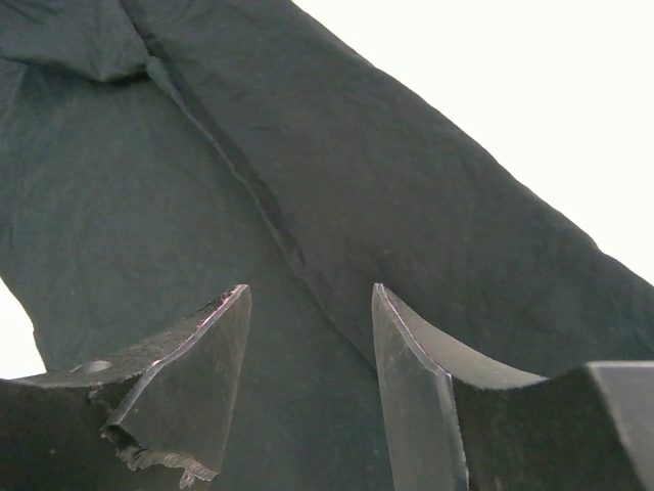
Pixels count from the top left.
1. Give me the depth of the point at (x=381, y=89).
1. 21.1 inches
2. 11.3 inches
2
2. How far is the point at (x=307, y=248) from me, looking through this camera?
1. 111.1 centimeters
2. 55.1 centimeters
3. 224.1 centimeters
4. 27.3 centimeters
4
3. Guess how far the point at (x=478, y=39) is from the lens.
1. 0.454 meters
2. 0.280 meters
2
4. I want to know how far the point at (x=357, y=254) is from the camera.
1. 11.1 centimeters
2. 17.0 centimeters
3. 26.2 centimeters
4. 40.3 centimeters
3
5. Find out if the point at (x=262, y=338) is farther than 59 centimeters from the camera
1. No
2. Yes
1
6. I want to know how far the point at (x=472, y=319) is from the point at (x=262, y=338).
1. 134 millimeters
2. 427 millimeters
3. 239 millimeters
1
